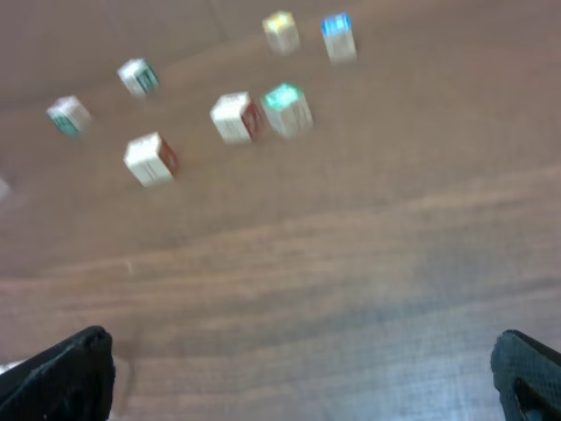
sideways alignment to the whitish printed cube at (150,158): left by 0.143m
axial distance tip to the whitish printed cube at (150,158): 0.246m
